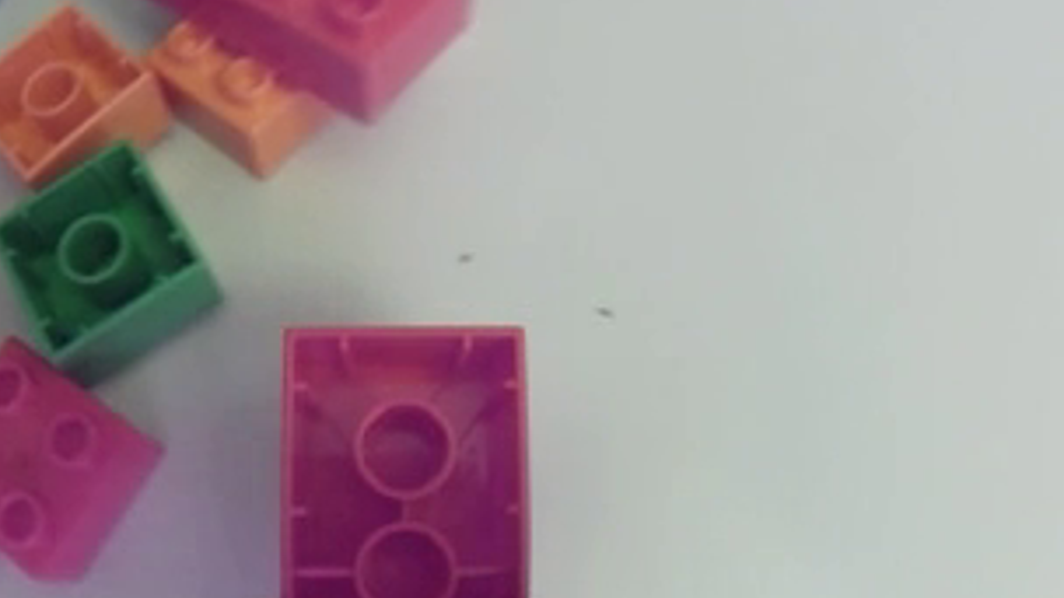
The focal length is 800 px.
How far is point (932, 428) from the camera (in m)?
0.151
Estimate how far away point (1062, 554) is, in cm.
14.7
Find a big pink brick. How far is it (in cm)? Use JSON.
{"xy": [404, 508], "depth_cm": 10.2}
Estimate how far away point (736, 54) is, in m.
0.168
